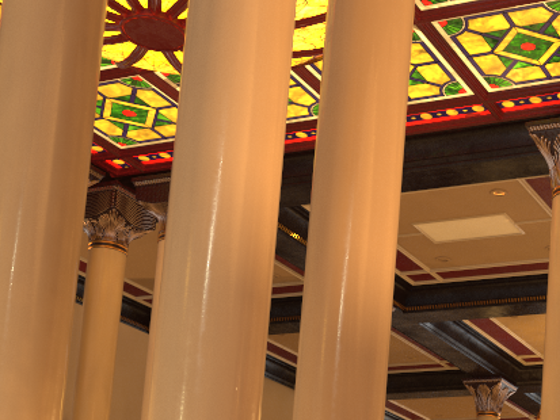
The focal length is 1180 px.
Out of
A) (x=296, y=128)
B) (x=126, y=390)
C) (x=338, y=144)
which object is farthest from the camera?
(x=126, y=390)

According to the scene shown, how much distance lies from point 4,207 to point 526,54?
592 centimetres

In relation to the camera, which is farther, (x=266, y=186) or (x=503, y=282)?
(x=503, y=282)

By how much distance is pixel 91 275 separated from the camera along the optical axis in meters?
12.1

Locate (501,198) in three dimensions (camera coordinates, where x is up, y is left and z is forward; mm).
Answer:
(165, -2172, 12142)

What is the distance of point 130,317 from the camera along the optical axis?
16.8 m

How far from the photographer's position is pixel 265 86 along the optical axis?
13.6 feet

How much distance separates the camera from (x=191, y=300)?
3.87 meters

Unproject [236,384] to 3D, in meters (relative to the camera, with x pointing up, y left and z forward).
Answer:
(-0.53, 0.14, 3.79)

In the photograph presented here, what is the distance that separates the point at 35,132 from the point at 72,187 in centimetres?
21

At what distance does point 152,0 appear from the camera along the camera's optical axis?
332 inches

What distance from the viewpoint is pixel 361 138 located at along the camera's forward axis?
190 inches

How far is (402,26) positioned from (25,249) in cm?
173

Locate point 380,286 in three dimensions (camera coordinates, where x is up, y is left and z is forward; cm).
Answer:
(-28, -37, 465)

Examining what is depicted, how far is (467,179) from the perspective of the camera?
11067 mm

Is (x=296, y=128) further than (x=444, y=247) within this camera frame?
No

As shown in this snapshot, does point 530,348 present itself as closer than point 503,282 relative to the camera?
No

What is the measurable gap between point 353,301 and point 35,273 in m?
1.11

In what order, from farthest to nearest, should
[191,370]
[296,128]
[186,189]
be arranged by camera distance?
1. [296,128]
2. [186,189]
3. [191,370]

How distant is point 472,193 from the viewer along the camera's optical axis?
1211 cm

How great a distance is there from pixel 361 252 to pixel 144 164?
7924 mm

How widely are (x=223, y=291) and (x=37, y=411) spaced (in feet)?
2.79

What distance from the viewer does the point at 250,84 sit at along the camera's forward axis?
4.13 meters
